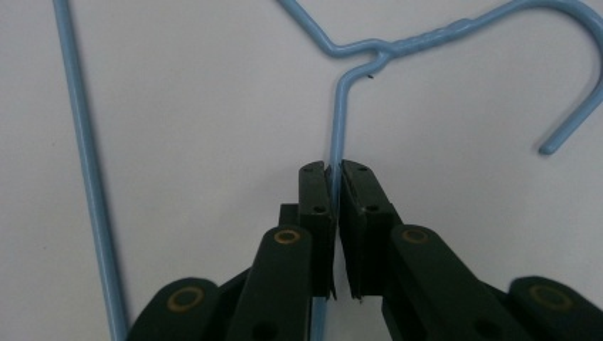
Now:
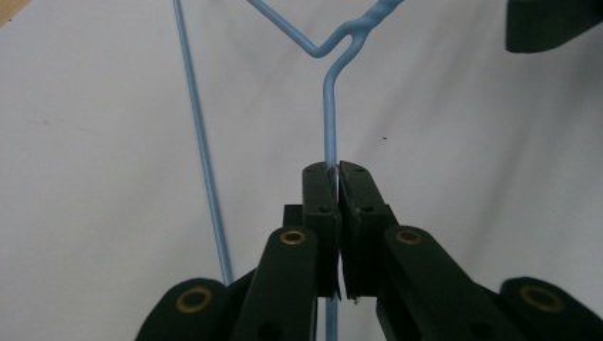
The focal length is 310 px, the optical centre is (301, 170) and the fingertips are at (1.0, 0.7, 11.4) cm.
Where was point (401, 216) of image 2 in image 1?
[404, 215]
